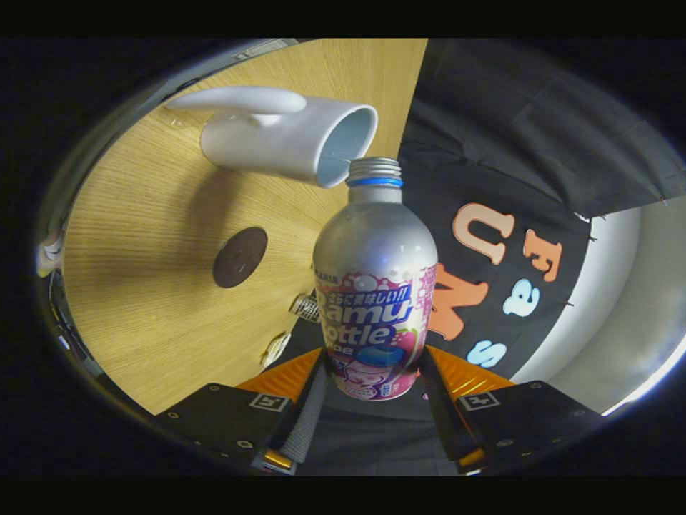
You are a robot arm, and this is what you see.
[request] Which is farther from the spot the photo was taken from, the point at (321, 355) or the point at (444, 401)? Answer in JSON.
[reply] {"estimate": "point at (321, 355)"}
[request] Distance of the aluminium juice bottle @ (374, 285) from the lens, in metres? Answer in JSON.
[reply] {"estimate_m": 0.095}
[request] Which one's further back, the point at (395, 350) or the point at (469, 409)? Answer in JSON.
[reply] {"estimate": "point at (395, 350)"}
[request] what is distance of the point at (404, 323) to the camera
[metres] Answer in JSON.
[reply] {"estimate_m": 0.102}
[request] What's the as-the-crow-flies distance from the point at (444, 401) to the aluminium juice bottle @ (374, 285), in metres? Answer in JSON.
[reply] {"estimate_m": 0.068}
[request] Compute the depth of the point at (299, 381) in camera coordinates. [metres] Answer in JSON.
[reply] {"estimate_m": 0.097}
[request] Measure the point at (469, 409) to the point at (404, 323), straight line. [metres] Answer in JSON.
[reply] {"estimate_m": 0.056}
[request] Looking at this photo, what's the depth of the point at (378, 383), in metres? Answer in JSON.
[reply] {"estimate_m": 0.112}
